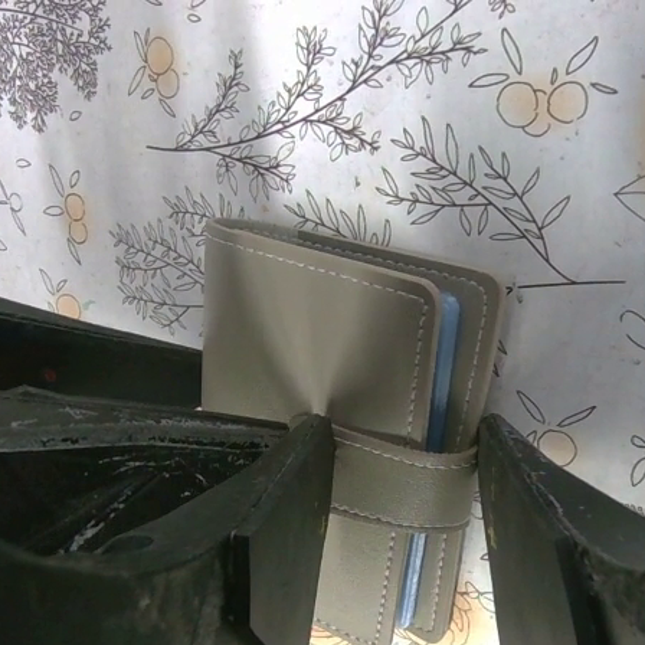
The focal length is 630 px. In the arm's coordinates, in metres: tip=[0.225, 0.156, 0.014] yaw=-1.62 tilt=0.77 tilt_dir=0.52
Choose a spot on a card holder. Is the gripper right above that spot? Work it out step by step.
Card holder: pixel (323, 303)
Going straight down, the gripper lands at: (404, 428)
Error right in the picture ≈ -0.017 m
Error up in the picture ≈ 0.030 m
Picture right, in the arm's axes = (cos(yaw), sin(yaw)) = (cos(-1.62), sin(-1.62)) = (-0.049, -0.999)
Picture up, in the arm's axes = (-sin(yaw), cos(yaw)) = (0.999, -0.049)
Move = error right × picture right + error up × picture up = -0.017 × (-0.049, -0.999) + 0.030 × (0.999, -0.049) = (0.031, 0.016) m
New position = tip + move = (0.225, 0.156) + (0.031, 0.016) = (0.256, 0.172) m
Distance to move = √(0.031² + 0.016²) = 0.035 m
Lined up (within 0.02 m)? 0.035 ≥ 0.02, so no
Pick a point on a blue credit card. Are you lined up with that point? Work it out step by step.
Blue credit card: pixel (449, 323)
Going straight down, the gripper lands at: (404, 428)
Error right in the picture ≈ 0.013 m
Error up in the picture ≈ 0.027 m
Picture right, in the arm's axes = (cos(yaw), sin(yaw)) = (cos(-1.62), sin(-1.62)) = (-0.049, -0.999)
Picture up, in the arm's axes = (-sin(yaw), cos(yaw)) = (0.999, -0.049)
Move = error right × picture right + error up × picture up = 0.013 × (-0.049, -0.999) + 0.027 × (0.999, -0.049) = (0.026, -0.014) m
New position = tip + move = (0.225, 0.156) + (0.026, -0.014) = (0.251, 0.142) m
Distance to move = √(0.026² + (-0.014)²) = 0.030 m
Lined up (within 0.02 m)? 0.030 ≥ 0.02, so no
